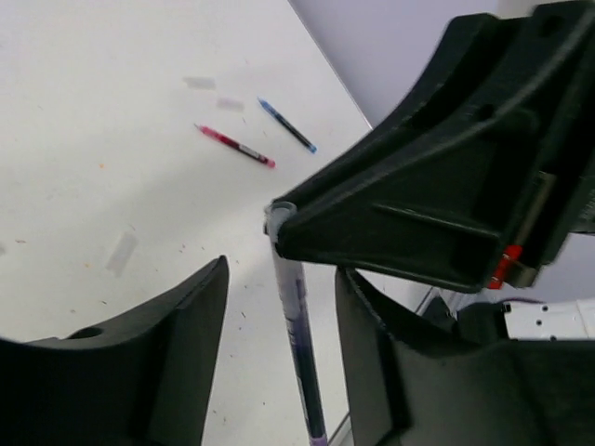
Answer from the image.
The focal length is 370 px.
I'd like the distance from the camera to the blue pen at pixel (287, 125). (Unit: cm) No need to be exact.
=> The camera is 57 centimeters from the blue pen at pixel (287, 125).
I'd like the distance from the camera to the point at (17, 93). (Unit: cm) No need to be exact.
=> The camera is 36 centimeters from the point at (17, 93).
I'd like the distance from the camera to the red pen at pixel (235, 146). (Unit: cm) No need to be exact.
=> The camera is 50 centimeters from the red pen at pixel (235, 146).
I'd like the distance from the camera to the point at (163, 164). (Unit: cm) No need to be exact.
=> The camera is 43 centimeters from the point at (163, 164).
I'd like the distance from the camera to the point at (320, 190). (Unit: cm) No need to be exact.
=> The camera is 14 centimeters from the point at (320, 190).
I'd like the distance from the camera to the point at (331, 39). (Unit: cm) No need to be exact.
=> The camera is 76 centimeters from the point at (331, 39).
